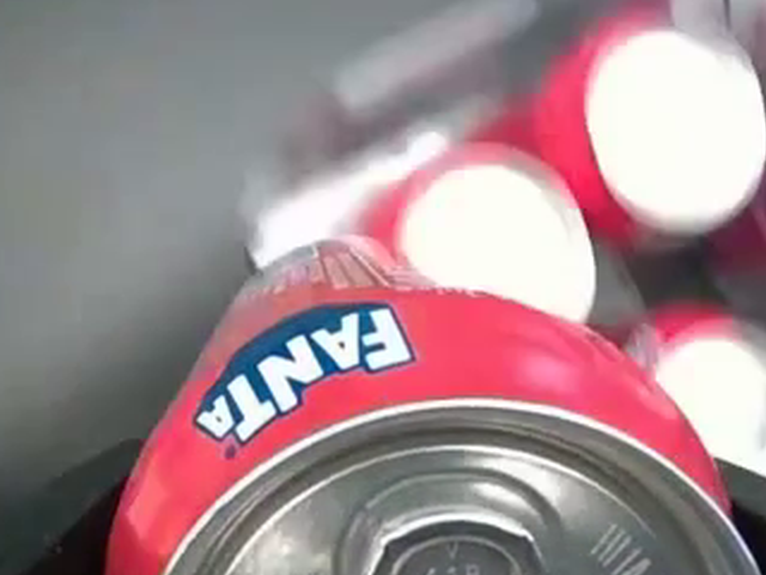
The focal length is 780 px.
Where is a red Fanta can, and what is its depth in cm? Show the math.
Pixel: (444, 530)
Endpoints: (120, 500), (728, 500)
Apparent size = 728 - 120 = 608 px
True size ≈ 5.6 cm
Distance from the camera = focal length * true size / apparent size = 780 * 5.6 / 608 = 7.2 cm
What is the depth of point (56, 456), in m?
0.323
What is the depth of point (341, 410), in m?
0.067
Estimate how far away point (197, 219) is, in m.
0.328
